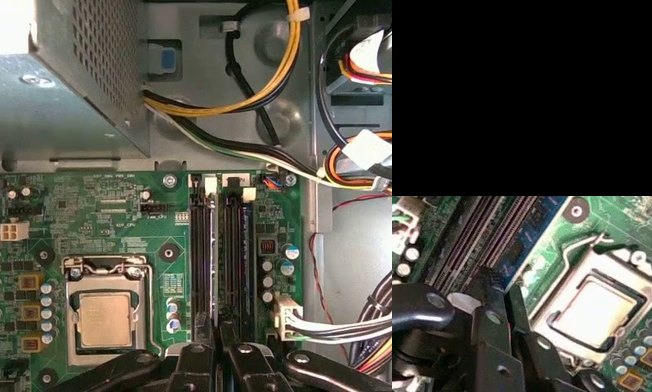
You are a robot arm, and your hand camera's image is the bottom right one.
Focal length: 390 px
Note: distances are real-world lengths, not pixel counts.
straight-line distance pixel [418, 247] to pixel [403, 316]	83 mm
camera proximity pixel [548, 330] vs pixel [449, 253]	pixel [449, 253]
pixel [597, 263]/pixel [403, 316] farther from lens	pixel [597, 263]
